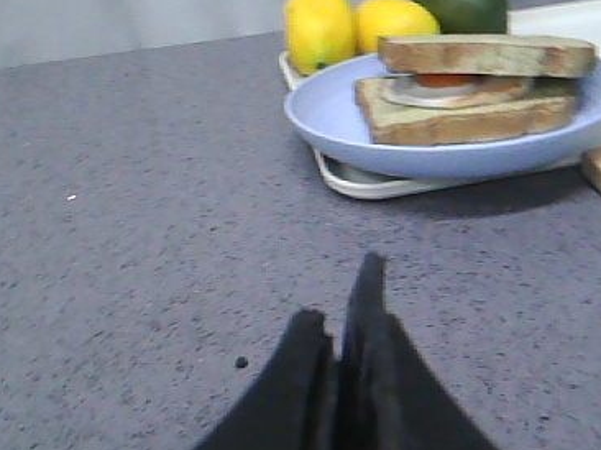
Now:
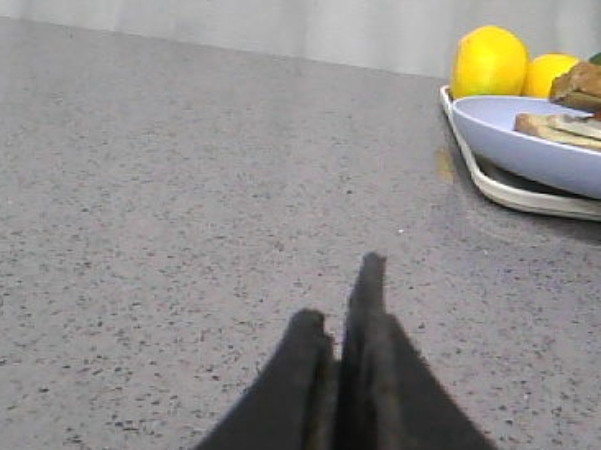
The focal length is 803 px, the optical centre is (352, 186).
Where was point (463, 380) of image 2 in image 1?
hidden
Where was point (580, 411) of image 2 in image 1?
hidden
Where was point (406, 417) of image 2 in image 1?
on the gripper
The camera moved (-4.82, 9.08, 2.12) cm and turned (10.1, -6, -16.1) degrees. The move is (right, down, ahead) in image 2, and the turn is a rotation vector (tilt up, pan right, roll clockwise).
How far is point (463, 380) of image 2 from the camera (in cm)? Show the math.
Match in image 1: hidden, so can't triangulate
Estimated depth ~ 29.7 cm
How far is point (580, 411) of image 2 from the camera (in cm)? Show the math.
Match in image 1: hidden, so can't triangulate
Estimated depth ~ 28.9 cm
